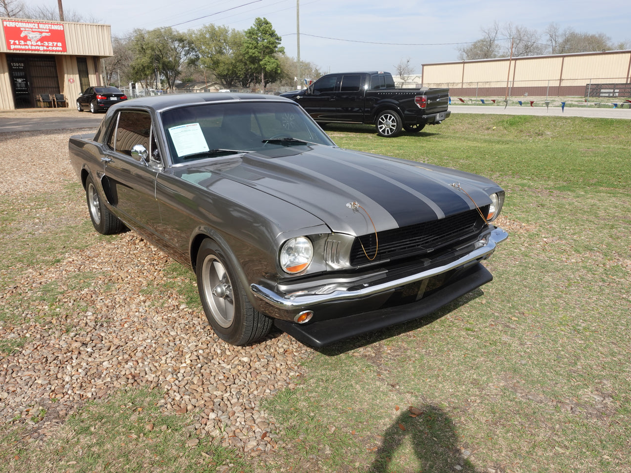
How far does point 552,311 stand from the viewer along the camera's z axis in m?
3.80

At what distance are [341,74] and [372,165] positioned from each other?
1252 cm

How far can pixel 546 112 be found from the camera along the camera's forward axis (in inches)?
807

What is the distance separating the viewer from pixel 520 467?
90.6 inches

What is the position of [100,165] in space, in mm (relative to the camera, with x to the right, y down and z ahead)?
(-2316, -761, 5025)

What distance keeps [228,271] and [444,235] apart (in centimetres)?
145

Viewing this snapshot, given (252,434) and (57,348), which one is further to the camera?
(57,348)

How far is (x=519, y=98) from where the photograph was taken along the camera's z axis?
3703cm

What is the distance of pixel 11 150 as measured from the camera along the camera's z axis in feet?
41.9

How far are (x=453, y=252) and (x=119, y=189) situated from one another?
3.23 m

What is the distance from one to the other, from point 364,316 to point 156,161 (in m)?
2.14

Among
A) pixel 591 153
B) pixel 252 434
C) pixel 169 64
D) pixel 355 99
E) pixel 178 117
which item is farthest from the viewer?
pixel 169 64

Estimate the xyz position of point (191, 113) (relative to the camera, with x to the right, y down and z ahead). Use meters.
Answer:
(-1.04, -1.04, 3.97)

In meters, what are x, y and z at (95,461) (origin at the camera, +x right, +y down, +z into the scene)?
(-1.09, 1.11, 2.30)

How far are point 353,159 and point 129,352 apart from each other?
2.26 metres

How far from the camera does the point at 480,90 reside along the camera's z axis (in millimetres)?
47333

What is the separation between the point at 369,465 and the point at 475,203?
194 cm

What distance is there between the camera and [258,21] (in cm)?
6318

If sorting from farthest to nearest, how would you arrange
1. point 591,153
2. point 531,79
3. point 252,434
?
point 531,79 → point 591,153 → point 252,434

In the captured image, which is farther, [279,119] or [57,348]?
[279,119]

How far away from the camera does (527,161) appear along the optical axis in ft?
33.3

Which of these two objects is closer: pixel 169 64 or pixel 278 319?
pixel 278 319

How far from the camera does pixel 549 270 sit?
4582mm
